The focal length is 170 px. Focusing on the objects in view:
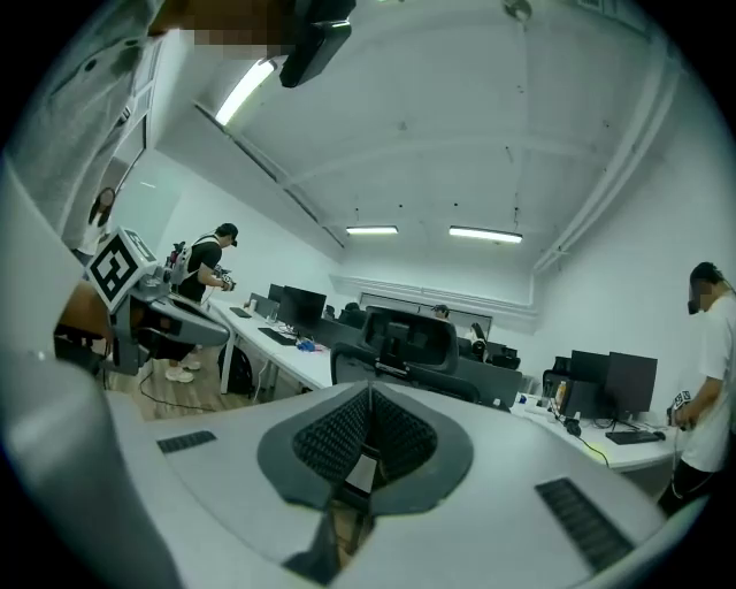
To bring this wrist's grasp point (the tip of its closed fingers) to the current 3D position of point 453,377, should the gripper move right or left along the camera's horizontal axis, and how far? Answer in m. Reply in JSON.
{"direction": "right", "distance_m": 0.240}

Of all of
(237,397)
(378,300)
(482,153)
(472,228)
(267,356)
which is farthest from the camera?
(378,300)

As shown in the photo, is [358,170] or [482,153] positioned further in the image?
[358,170]

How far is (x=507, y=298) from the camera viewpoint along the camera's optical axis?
316.5 cm

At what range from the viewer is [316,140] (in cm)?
219.8

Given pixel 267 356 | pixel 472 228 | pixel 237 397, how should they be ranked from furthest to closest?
pixel 472 228, pixel 237 397, pixel 267 356

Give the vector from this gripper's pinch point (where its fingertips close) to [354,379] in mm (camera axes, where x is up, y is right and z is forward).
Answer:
(-240, -43, 458)

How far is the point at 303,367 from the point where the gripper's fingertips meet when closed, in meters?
0.956

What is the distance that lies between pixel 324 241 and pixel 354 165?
8.401 ft

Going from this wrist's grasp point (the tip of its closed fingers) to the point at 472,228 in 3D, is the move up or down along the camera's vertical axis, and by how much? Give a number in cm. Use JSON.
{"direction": "up", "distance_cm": 114.2}

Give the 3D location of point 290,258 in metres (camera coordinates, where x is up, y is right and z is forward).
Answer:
(0.882, -1.916, 3.959)

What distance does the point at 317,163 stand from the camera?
8.918 feet

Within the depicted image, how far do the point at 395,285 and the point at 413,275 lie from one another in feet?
1.743

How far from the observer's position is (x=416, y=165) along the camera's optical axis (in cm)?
228.9

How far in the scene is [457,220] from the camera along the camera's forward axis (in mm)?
3174

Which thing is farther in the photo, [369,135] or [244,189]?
[244,189]

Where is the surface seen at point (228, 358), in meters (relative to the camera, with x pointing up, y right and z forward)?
(-0.617, -1.361, 1.349)

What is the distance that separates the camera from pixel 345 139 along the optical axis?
6.927 feet

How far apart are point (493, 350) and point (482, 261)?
195.0 cm

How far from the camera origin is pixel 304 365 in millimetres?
953

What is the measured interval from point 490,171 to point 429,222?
1.692 meters

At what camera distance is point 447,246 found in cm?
392.7

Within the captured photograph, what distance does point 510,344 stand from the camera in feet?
10.242

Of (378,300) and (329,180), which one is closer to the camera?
(329,180)

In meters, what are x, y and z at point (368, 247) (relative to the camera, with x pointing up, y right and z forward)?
(1.368, -0.018, 4.984)

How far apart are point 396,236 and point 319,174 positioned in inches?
97.54

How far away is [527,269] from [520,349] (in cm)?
174.2
